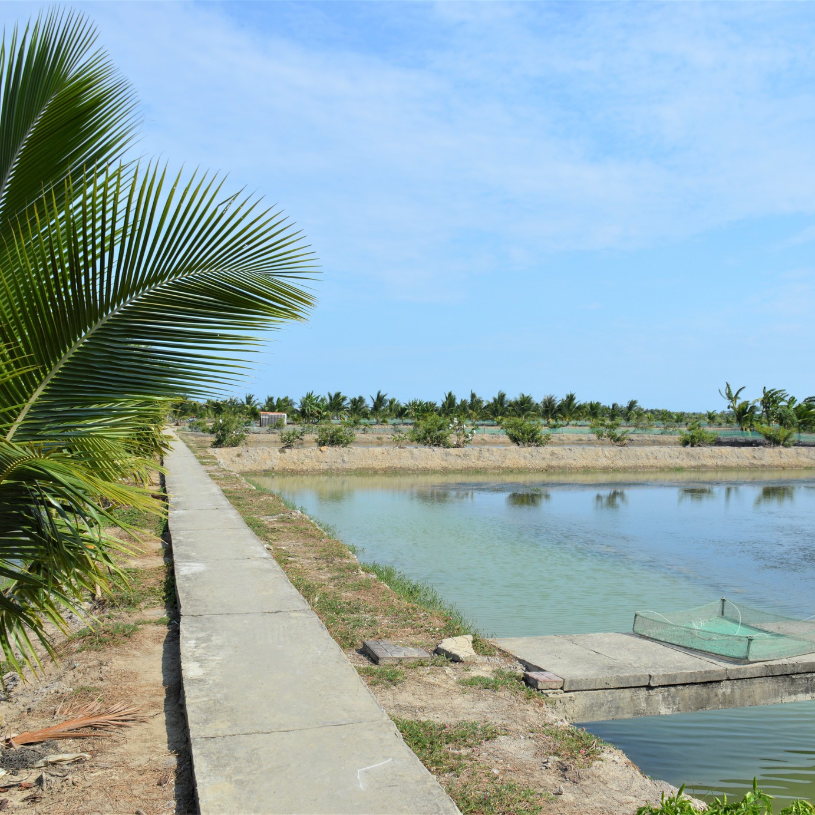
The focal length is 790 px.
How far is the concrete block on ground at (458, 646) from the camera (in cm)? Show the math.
Endpoints: (433, 651), (474, 651)
True size ≈ 29.6 cm
Apparent size = 474 - 433 = 41 px
Distance = focal length × true size / apparent size = 790 × 29.6 / 41 = 570.3 cm
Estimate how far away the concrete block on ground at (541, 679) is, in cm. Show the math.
Endpoints: (523, 680), (564, 680)
True size ≈ 27.1 cm
Apparent size = 564 - 523 = 41 px
Distance = focal length × true size / apparent size = 790 × 27.1 / 41 = 522.2 cm
